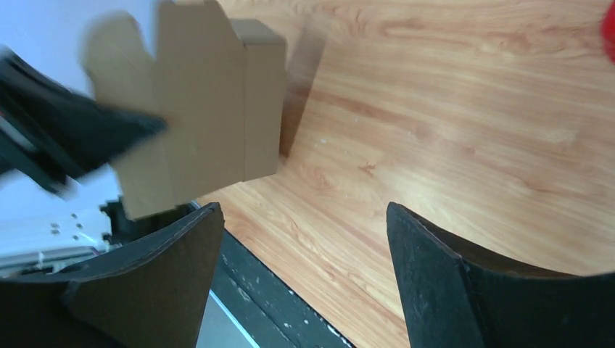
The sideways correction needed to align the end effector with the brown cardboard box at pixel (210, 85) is 0.086 m left.
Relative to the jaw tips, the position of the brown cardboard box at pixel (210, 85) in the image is higher.
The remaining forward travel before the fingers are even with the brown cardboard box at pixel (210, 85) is 0.177 m.
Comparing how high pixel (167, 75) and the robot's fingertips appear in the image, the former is higher.
